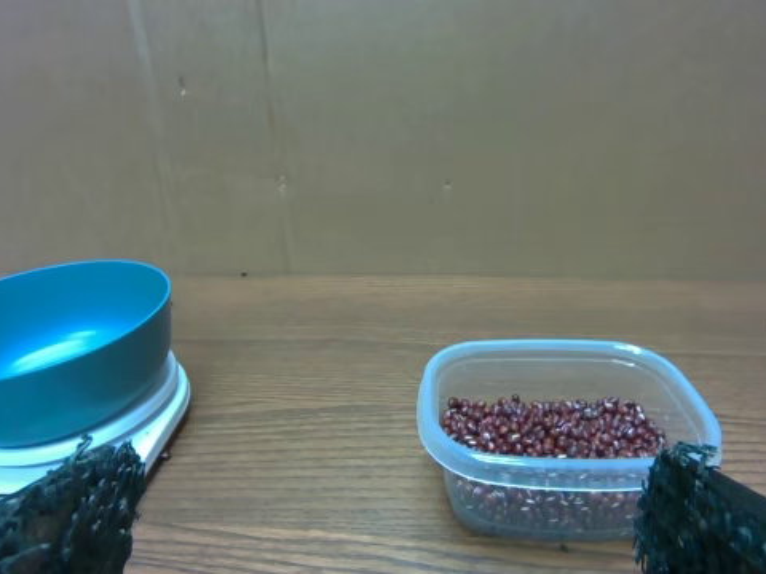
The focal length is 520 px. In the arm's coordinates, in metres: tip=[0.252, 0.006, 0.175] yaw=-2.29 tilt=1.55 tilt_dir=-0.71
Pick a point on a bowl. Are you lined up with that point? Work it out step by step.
Bowl: at (10, 385)
Where the gripper would land if it went straight down: below the image
Error right in the image: about -0.214 m
Error up in the image: about 0.156 m
Image right, in the arm's axes = (cos(yaw), sin(yaw)) = (cos(-2.29), sin(-2.29)) = (-0.659, -0.752)
Image up, in the arm's axes = (-sin(yaw), cos(yaw)) = (0.752, -0.659)
Move = error right * image right + error up * image up = -0.214 * (-0.659, -0.752) + 0.156 * (0.752, -0.659) = (0.258, 0.058) m
Goal = tip + move = (0.252, 0.006) + (0.258, 0.058) = (0.510, 0.064) m
Distance to move = sqrt(0.258^2 + 0.058^2) = 0.264 m
Lined up (within 0.02 m)? 0.264 >= 0.02, so no
